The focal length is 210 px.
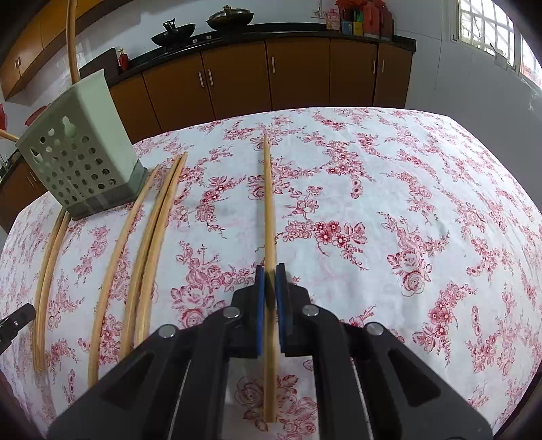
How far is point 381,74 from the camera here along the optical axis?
1.068 metres

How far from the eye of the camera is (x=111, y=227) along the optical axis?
167 millimetres

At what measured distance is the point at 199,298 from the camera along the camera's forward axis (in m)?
0.122

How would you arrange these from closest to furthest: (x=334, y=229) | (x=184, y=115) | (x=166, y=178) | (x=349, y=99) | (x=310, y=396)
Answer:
(x=310, y=396) < (x=334, y=229) < (x=166, y=178) < (x=184, y=115) < (x=349, y=99)

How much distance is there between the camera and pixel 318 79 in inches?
43.19

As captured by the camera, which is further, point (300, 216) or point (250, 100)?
point (250, 100)

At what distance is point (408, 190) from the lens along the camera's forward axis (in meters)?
0.168

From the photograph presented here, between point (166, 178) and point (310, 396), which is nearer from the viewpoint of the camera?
point (310, 396)

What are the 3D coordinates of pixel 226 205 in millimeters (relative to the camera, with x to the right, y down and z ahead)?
(-36, -13, 171)

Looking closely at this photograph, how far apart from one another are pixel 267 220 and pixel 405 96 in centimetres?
185.2

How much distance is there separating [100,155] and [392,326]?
0.876 feet

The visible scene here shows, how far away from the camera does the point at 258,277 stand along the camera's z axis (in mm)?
107

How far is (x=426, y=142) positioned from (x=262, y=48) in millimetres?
1136

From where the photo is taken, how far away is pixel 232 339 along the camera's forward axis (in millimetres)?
69

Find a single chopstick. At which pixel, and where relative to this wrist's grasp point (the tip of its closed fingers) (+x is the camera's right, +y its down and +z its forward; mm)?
(268, 203), offset (-2, -51, 36)

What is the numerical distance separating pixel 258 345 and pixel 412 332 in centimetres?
9.8

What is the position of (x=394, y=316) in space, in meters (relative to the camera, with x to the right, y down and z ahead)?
(0.076, 0.059, 0.101)

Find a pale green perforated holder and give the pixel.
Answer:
(78, 152)

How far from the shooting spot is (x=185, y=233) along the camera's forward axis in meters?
0.156
